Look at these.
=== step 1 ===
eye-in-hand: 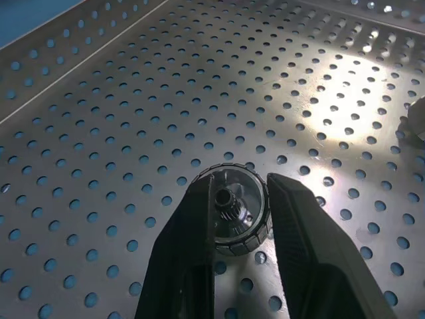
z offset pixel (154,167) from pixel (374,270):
4.2 cm.
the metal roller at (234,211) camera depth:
10.2 cm.
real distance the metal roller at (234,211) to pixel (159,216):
6.9 cm.
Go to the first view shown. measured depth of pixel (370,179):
16.4 cm.
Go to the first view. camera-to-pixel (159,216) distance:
15.7 cm.
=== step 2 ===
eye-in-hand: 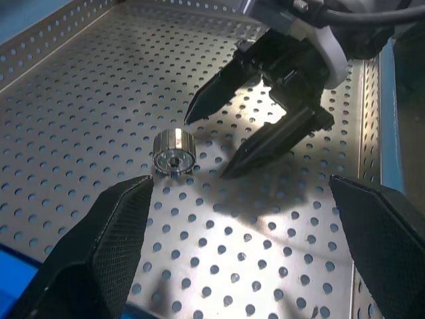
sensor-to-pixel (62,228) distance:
19.4 cm.
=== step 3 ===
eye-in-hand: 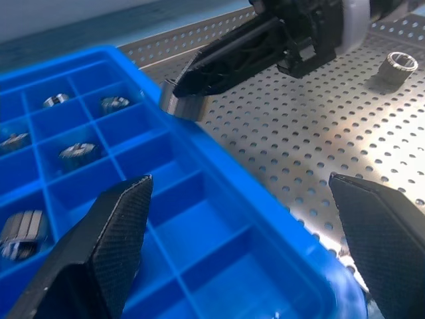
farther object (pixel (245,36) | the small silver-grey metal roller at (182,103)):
The small silver-grey metal roller at (182,103).
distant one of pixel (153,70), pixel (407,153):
Pixel (153,70).
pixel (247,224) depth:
15.9 cm.
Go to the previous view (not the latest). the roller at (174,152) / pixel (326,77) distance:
12.1 cm.
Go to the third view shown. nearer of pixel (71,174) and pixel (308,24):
Pixel (308,24).
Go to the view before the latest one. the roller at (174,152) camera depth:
20.7 cm.
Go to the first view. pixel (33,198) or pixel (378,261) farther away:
Pixel (33,198).
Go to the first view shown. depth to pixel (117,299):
13.4 cm.
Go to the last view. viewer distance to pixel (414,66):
30.9 cm.
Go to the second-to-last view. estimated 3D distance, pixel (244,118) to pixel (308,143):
6.5 cm.
